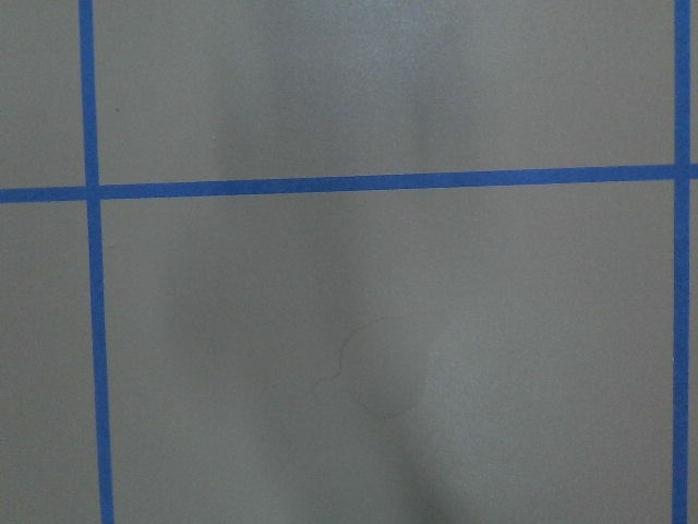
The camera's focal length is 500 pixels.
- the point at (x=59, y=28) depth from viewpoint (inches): 13.9
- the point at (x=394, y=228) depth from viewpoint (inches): 13.6
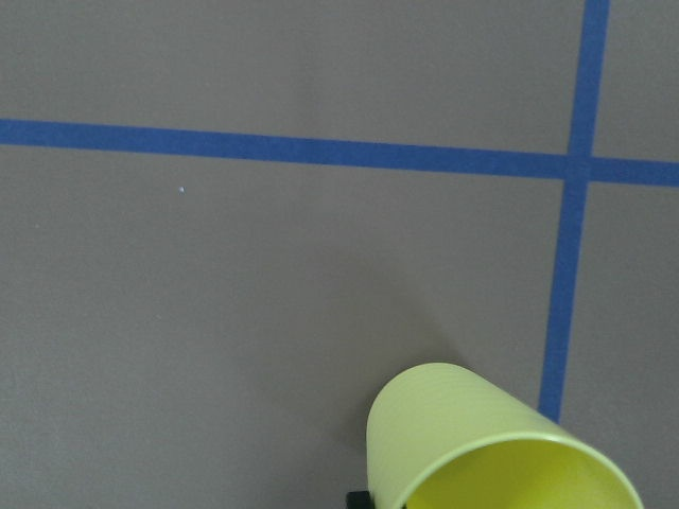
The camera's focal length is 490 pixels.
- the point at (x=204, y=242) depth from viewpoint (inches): 7.9
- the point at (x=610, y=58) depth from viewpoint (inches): 7.7
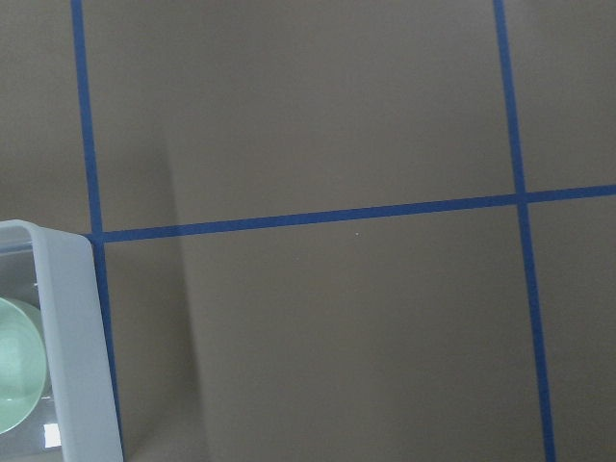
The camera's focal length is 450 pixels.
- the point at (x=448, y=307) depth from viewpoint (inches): 16.5
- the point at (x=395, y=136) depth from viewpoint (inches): 16.6
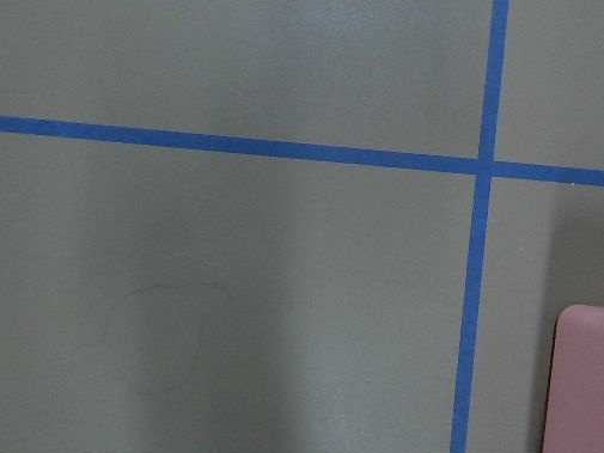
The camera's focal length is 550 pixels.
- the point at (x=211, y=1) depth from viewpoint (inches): 13.8
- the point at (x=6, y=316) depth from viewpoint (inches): 14.2
